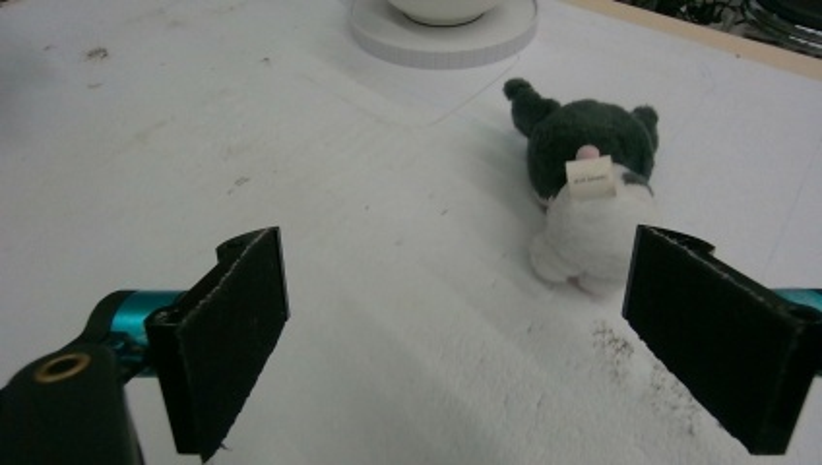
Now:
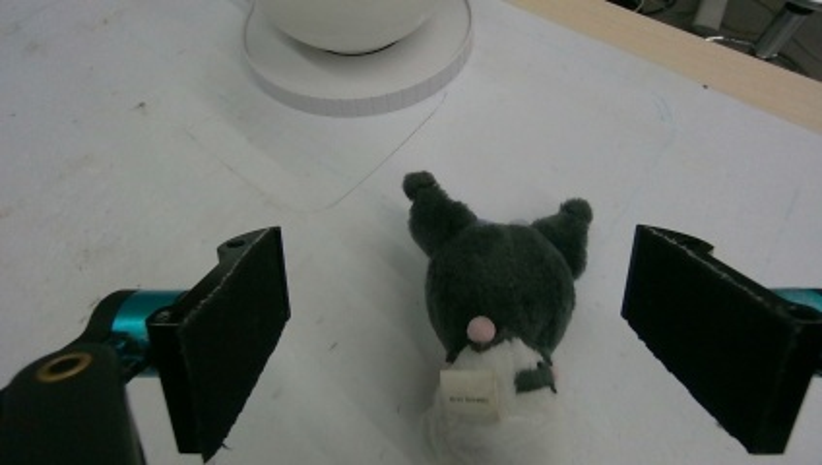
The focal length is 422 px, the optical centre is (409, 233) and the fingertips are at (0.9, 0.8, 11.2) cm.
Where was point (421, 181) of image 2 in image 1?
[520, 83]
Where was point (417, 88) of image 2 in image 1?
[498, 47]
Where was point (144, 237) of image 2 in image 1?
[276, 140]
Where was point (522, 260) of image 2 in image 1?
[615, 114]
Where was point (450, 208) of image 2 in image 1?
[544, 101]
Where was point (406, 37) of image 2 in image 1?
[485, 14]
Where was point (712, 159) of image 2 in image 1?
[749, 102]
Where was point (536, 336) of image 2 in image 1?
[629, 163]
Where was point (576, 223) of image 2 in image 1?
[647, 119]
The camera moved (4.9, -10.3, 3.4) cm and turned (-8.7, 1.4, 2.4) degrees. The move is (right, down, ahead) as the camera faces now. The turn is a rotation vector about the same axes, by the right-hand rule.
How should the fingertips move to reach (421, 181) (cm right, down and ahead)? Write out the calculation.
Match in image 1: (520, 83)
Lens distortion: small
With the camera's turn undone = (520, 83) rotated by (8.7, -1.4, -2.4) degrees = (508, 3)
Disparity in y = 3 − 181 = -178 px
Pixels from centre = 3 − 233 = -230 px
Depth = (focal length × move down − pixels from centre × move ahead) ÷ disparity = (422 × (-10.3) − (-230) × 3.4) ÷ (-178) = (-4346.6 − (-782)) ÷ (-178) = -3564.6 ÷ (-178) = 20.0 cm
Right of the camera = (x − centre x) × depth ÷ focal length = (421 − 409) × 20.0 ÷ 422 = 0.6 cm
Down from the camera = (y − centre y) × depth ÷ focal length = (181 − 233) × 20.0 ÷ 422 = -2.5 cm
From the fingertips = (right, down, depth) − fingertips = (0.6, -2.5, 20.0) − (0.9, 0.8, 11.2) = (-0.3, -3.3, 8.8) cm
Between the fingers? no
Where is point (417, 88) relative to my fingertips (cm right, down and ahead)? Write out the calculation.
Match in image 1: (498, 47)
Lens distortion: small
With the camera's turn undone = (498, 47) rotated by (8.7, -1.4, -2.4) degrees = (484, -38)
Disparity in y = -38 − 88 = -126 px
Pixels from centre = -38 − 233 = -271 px
Depth = (focal length × move down − pixels from centre × move ahead) ÷ disparity = (422 × (-10.3) − (-271) × 3.4) ÷ (-126) = (-4346.6 − (-921.4)) ÷ (-126) = -3425.2 ÷ (-126) = 27.2 cm
Right of the camera = (x − centre x) × depth ÷ focal length = (417 − 409) × 27.2 ÷ 422 = 0.5 cm
Down from the camera = (y − centre y) × depth ÷ focal length = (88 − 233) × 27.2 ÷ 422 = -9.3 cm
From the fingertips = (right, down, depth) − fingertips = (0.5, -9.3, 27.2) − (0.9, 0.8, 11.2) = (-0.4, -10.1, 16.0) cm
Between the fingers? no
